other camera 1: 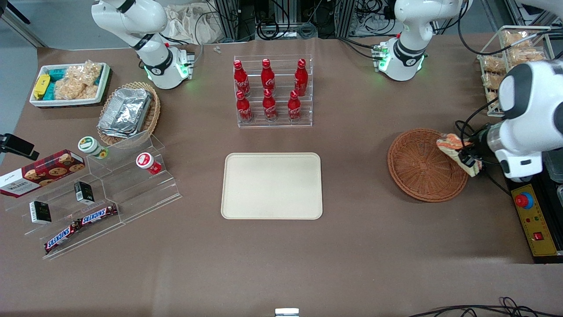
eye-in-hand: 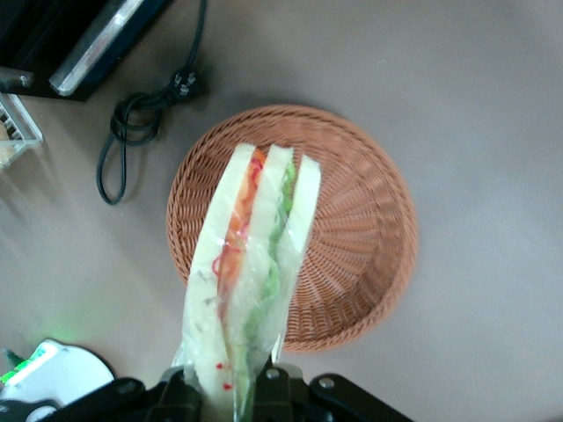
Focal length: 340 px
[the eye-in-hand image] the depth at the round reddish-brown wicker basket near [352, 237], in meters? The distance between the lens and the round reddish-brown wicker basket near [352, 237] is 0.414 m.
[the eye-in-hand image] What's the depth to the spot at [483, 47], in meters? The range from the camera to the spot at [483, 47] is 0.351 m.
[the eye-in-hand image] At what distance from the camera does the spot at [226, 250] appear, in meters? The camera sees the spot at [226, 250] at a depth of 0.128 m.
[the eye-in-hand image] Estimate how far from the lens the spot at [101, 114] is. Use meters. The spot at [101, 114] is at a depth of 0.464 m.
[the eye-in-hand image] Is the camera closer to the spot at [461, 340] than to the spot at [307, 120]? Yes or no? No
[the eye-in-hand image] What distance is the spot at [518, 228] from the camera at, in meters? From the lens, the spot at [518, 228] is about 0.383 m away.
